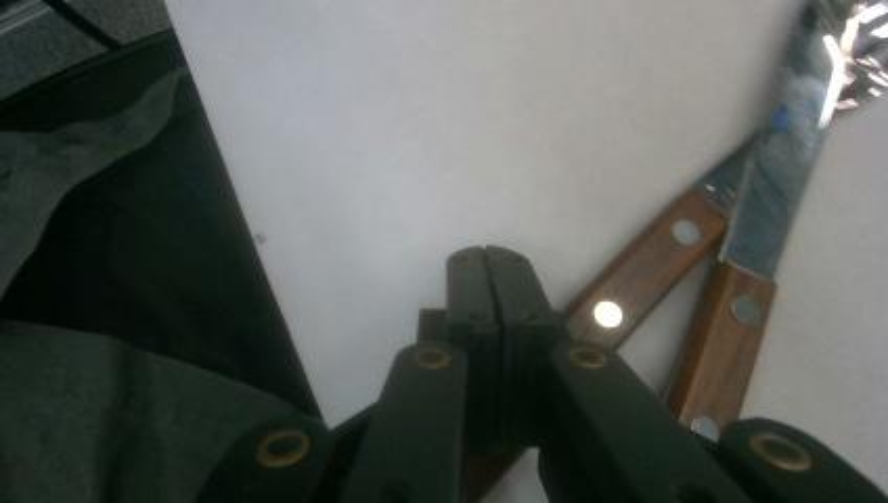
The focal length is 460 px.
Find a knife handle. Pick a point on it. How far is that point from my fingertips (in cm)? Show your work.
Where the fingertips would meet: at (479, 278), depth ≈ 11.2 cm
Knife handle: at (685, 231), depth ≈ 10.4 cm
Ahead = object depth - fingertip depth = 10.4 - 11.2 = -0.8 cm
Right of the fingertips ≈ 4.7 cm
Down from the fingertips ≈ -1.1 cm
Total distance = sqrt(ahead^2 + right^2 + down^2) = sqrt((-0.8)^2 + 4.7^2 + (-1.1)^2) = 4.9 cm
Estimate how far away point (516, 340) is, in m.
0.073
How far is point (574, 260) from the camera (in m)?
0.113
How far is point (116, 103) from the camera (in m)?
0.267
